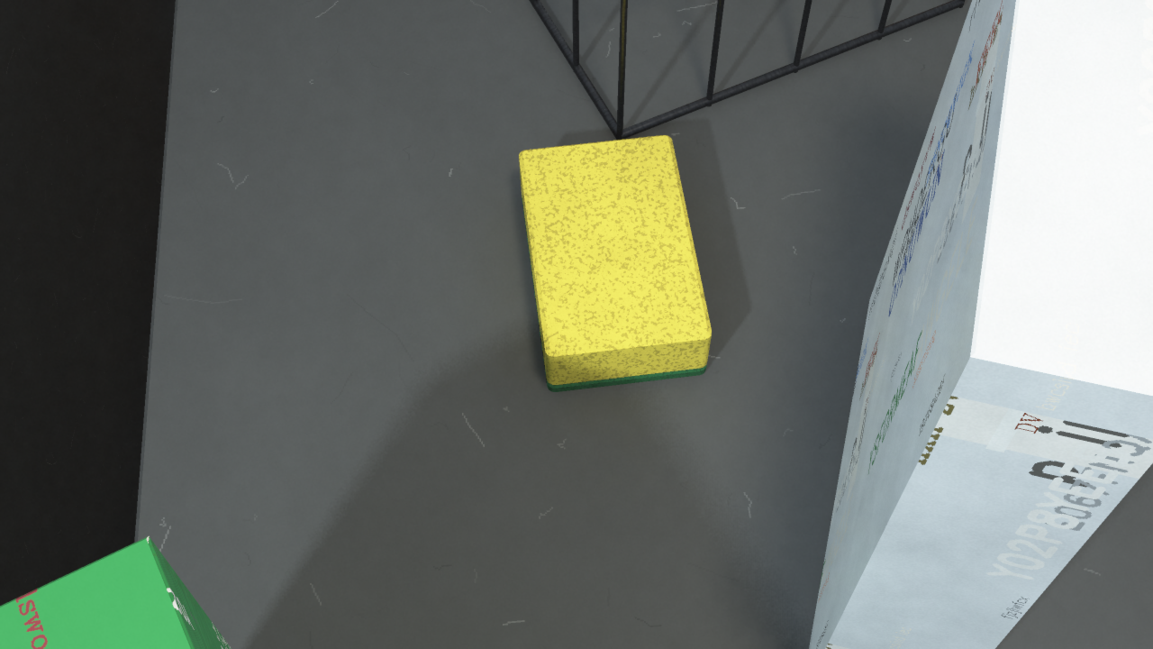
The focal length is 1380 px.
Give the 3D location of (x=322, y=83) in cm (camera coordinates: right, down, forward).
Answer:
(-13.4, -12.6, 72.5)

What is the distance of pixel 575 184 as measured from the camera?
2.119 feet

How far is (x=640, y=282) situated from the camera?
0.618 meters

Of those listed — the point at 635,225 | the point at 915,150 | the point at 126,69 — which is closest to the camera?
the point at 635,225

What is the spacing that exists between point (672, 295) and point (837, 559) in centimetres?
14.5

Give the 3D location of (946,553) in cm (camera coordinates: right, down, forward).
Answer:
(10.8, 6.7, 40.5)

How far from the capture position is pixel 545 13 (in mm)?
741

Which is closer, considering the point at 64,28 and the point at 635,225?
the point at 635,225

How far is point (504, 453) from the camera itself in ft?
2.022

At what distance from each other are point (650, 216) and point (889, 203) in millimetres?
130

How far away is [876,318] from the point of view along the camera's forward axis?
0.595 m

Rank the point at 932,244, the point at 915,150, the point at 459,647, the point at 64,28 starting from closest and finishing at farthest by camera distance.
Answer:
1. the point at 932,244
2. the point at 459,647
3. the point at 915,150
4. the point at 64,28

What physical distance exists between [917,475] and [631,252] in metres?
0.277

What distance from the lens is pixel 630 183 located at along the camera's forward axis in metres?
0.646

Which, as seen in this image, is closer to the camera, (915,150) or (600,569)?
(600,569)

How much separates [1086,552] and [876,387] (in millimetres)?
146

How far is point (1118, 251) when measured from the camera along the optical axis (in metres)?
0.325

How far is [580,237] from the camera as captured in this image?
0.631 m

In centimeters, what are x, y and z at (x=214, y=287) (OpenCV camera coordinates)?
(-17.3, -1.8, 66.1)

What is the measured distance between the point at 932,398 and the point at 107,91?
94.7 centimetres

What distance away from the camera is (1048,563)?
1.291ft

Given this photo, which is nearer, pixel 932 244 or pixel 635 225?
pixel 932 244

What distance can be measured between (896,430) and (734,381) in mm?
210
